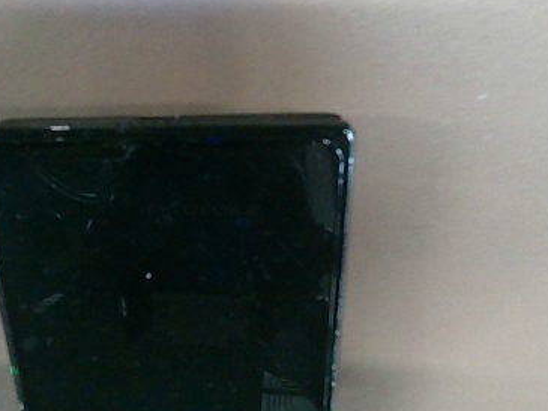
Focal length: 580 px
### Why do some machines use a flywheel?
A flywheel stores rotational energy and helps keep the machine's speed steady.

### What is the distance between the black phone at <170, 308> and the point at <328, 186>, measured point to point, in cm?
That's roughly 4.1 cm.

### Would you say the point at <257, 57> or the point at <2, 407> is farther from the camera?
Looks like the point at <2, 407>.

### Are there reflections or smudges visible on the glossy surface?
Yes, there are faint reflections and smudges on it.

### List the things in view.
A glossy black phone-like device and a plain tan surface.

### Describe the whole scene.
A shiny black rectangular device with rounded corners, which looks like a phone, sits at the lower left against a plain brownish-tan surface. Its dark face shows faint marks and reflections, and the right side of the view is mostly empty. The picture is a bit blurry and dimly lit.

